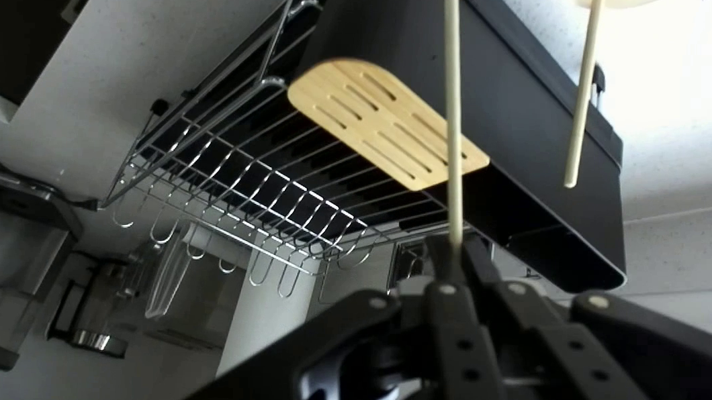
Give me the depth of the point at (x=506, y=10). Measure in m. 0.341 m.
So is the point at (x=283, y=362) further from the camera than 0.051 m, would you say? Reply YES or NO. YES.
Find the distance between the point at (x=402, y=309) and the point at (x=525, y=237). Measure in m. 0.274 m.
Check whether the distance from the camera to the point at (x=525, y=237) exceeds 0.7 m. Reply YES or NO. NO.
